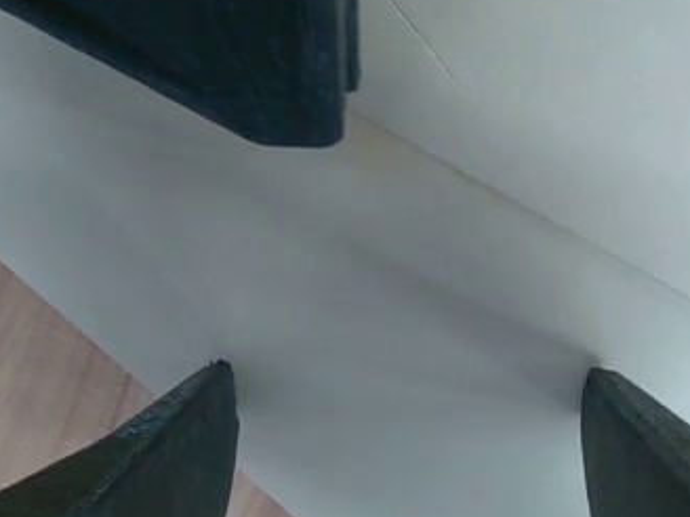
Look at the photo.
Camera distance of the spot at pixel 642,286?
Roughly 13.8 centimeters from the viewpoint.
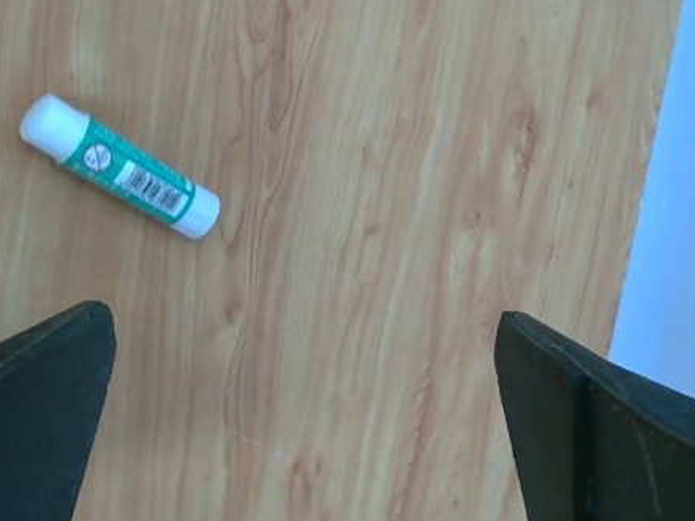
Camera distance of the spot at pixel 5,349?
Roughly 11.7 centimeters from the viewpoint.
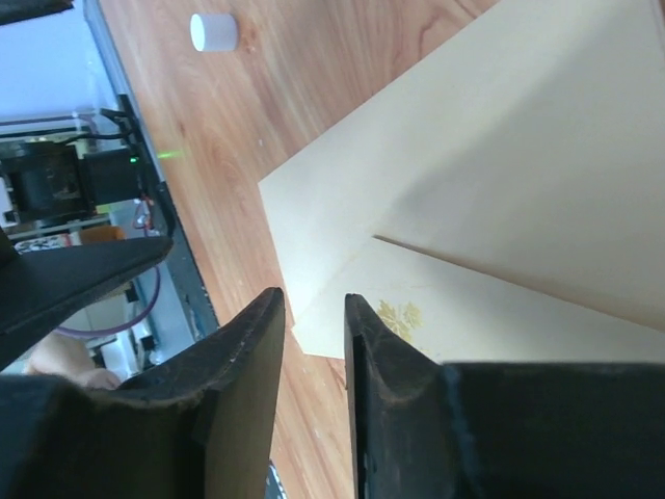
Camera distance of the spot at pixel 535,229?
Roughly 12.7 centimeters from the viewpoint.
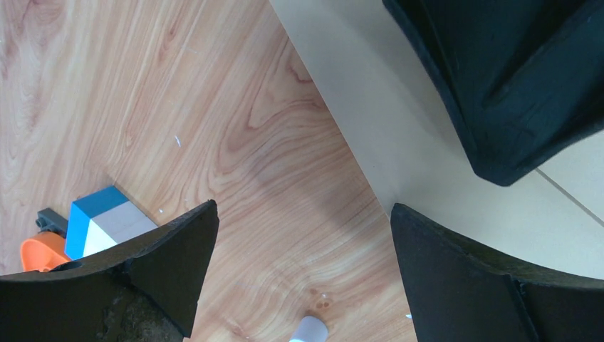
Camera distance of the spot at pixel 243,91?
Roughly 16.4 centimeters from the viewpoint.
